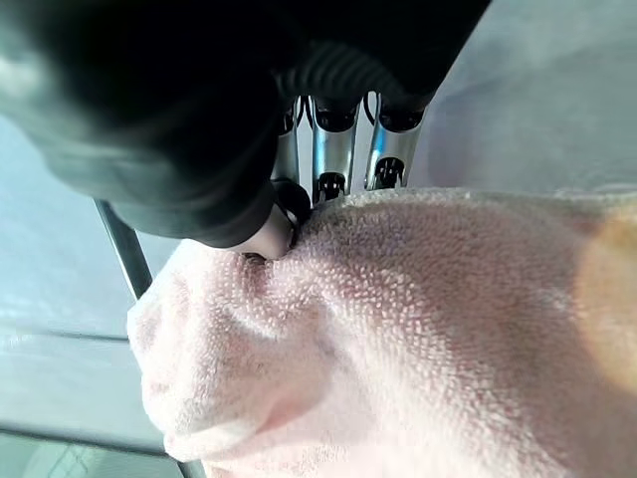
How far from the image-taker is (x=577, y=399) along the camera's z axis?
11.6 cm

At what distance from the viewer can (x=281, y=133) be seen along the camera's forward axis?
0.110m

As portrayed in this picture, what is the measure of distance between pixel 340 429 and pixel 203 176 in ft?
0.403

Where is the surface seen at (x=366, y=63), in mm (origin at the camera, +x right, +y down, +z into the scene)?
(15, -44, 72)

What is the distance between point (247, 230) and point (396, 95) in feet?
0.182

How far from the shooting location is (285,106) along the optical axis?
7.8cm

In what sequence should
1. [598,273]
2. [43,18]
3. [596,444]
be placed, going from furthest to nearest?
[598,273] > [596,444] > [43,18]

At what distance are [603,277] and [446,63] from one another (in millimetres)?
125

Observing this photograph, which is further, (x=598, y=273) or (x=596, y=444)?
(x=598, y=273)

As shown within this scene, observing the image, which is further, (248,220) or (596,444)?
(596,444)

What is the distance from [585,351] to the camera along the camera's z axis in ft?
0.398

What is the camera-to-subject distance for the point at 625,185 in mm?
213

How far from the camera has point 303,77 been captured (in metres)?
0.073

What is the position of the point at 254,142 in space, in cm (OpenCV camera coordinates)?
(-1.0, -2.4, 6.7)

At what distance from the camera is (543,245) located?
130 millimetres

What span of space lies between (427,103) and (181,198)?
81 millimetres

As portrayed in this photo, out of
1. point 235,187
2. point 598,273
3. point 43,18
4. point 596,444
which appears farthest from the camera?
point 598,273

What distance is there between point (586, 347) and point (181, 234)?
0.154 meters

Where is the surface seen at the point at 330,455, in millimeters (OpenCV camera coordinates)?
(13, 93, 145)

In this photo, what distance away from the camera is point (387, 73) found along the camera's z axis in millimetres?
76

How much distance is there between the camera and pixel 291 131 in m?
0.112

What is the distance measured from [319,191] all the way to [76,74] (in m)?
0.090
